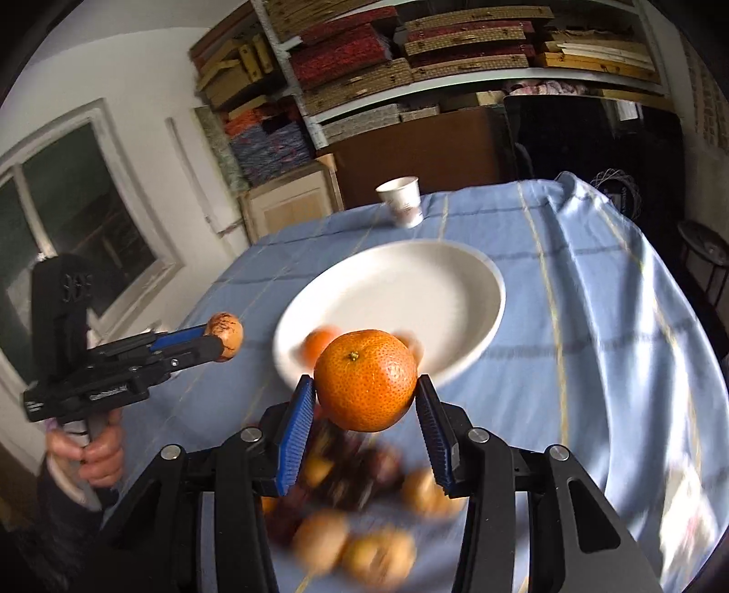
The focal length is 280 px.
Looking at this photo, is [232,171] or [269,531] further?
[232,171]

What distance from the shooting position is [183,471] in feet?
0.186

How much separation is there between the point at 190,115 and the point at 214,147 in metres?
0.284

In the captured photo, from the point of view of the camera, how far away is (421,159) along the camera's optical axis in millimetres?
1131

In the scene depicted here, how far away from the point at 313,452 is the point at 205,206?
1620mm

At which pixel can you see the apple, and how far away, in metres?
[224,335], 0.185 metres

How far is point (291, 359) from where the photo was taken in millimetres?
291

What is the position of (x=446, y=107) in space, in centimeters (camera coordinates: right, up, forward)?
(37.7, 96.2, 103.5)

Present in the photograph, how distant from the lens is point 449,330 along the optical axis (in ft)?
0.920

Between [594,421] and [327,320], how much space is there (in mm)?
316

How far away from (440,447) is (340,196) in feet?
4.601

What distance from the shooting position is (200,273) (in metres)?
1.356

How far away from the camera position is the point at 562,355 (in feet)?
0.685

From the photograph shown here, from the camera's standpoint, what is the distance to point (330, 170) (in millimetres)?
1256

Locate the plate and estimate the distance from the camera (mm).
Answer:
(410,283), 360 mm

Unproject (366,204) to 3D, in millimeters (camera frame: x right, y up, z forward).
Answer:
(0, 539, 1346)

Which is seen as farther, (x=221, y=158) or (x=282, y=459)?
(x=221, y=158)

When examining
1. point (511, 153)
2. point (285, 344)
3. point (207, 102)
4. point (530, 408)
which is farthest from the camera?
point (207, 102)

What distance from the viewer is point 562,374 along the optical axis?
0.644ft
